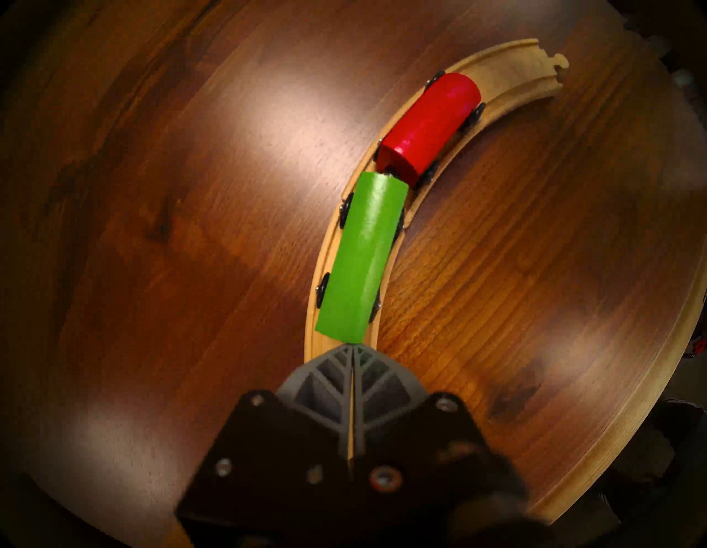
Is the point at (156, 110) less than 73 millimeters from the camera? nope
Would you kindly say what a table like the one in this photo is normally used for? A table is normally used as a raised, flat surface for putting things on.
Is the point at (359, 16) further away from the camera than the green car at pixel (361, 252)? yep
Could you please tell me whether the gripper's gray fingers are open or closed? The gray fingers are closed together.
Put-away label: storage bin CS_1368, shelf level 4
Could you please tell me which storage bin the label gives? The label gives storage bin CS_1368.
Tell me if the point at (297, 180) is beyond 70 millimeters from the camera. yep
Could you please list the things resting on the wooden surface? A curved wooden track piece, a red toy train car and a green toy train car are resting on it.
